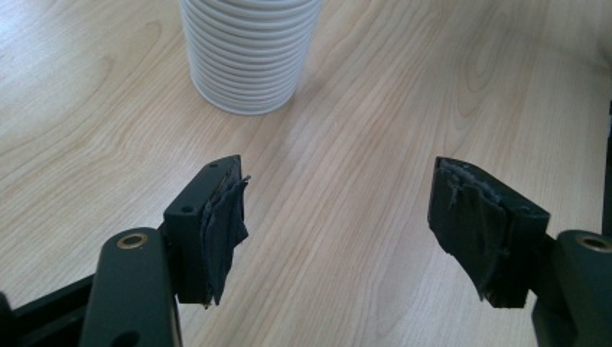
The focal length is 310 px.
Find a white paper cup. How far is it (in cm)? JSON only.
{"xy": [247, 35], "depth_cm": 14.4}
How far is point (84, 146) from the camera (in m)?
0.171
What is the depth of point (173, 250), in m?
0.071
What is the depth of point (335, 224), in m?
0.185
